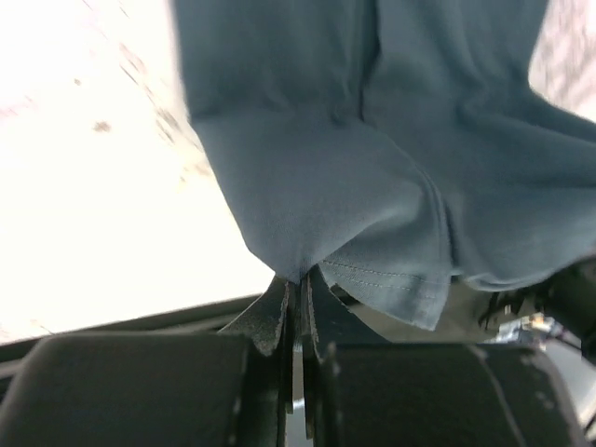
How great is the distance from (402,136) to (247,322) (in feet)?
0.61

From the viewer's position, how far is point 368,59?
22.1cm

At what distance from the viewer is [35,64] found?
17.4 cm

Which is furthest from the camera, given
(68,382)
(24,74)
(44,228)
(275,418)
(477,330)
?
(477,330)

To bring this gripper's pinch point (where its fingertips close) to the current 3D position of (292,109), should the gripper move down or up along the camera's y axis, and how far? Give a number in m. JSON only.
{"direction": "up", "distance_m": 0.086}

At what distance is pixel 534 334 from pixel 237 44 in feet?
1.70

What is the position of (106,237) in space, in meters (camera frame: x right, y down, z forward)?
(-0.123, 0.007, 0.228)

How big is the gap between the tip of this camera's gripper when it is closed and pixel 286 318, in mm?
60

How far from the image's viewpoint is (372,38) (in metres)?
0.21

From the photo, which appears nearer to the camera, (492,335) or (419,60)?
(419,60)

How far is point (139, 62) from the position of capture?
18.8 cm

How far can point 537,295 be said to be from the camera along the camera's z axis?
416 millimetres

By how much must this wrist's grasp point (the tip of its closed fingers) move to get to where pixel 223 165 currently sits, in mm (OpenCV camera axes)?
(-43, -53, 58)

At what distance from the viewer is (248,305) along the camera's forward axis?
0.972 ft

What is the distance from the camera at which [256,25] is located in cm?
19.1

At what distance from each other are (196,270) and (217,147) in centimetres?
9.8

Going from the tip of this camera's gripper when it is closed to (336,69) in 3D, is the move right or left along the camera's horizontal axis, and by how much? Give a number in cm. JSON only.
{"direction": "right", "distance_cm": 2.1}

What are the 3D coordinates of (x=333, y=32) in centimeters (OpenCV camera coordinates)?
(1.7, -10.8, 20.3)

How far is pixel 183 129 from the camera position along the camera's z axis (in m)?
0.21

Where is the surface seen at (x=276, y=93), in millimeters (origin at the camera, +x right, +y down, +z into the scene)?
(-15, -75, 208)

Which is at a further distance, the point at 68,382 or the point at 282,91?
the point at 282,91

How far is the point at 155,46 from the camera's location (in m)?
0.19

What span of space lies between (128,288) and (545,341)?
1.792ft

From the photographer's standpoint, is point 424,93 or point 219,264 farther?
point 219,264

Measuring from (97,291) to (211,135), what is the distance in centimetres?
13.5

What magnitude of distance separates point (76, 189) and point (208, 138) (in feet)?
0.27

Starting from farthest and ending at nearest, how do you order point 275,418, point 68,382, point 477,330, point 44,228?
1. point 477,330
2. point 44,228
3. point 275,418
4. point 68,382
